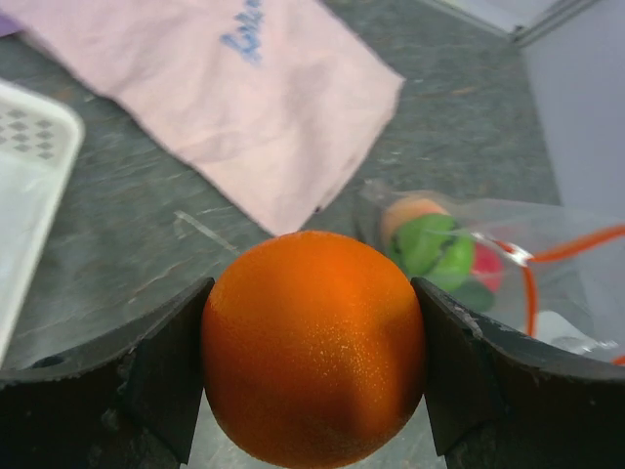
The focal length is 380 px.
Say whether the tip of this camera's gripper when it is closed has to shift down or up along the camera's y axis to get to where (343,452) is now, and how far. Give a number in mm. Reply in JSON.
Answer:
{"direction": "down", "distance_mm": 38}

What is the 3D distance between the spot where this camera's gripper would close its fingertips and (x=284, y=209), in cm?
25.6

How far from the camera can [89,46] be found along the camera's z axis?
325mm

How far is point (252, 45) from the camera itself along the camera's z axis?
406mm

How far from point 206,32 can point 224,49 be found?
22 millimetres

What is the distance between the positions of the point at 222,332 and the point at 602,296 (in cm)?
86.5

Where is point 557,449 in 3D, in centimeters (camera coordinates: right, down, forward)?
(3.8, 3.4, 6.0)

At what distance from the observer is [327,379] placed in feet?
0.312

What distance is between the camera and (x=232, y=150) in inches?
14.78

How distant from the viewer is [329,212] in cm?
44.0

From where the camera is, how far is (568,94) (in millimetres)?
776

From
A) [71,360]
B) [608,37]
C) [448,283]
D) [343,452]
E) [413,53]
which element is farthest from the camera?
[608,37]

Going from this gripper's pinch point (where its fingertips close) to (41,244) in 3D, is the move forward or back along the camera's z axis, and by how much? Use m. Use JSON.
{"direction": "forward", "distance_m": 0.123}

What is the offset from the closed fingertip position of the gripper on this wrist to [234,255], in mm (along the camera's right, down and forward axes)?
(-78, 2, 219)

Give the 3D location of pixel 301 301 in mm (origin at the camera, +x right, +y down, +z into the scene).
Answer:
(-5, 18, 101)

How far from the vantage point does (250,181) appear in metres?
0.383

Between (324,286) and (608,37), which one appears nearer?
(324,286)

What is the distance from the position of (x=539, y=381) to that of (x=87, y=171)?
1.148 feet

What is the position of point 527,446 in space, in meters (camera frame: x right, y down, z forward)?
(0.037, 0.037, 0.066)

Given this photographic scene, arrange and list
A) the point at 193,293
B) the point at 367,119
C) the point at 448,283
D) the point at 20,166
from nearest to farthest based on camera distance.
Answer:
the point at 193,293, the point at 20,166, the point at 448,283, the point at 367,119

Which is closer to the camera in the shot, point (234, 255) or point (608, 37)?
point (234, 255)

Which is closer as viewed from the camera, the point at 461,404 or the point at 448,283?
the point at 461,404

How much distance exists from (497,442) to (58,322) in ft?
1.021

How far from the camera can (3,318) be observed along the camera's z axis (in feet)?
0.845

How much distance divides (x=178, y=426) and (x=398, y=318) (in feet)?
0.219

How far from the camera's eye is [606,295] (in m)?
0.732

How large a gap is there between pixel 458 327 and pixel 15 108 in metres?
0.283
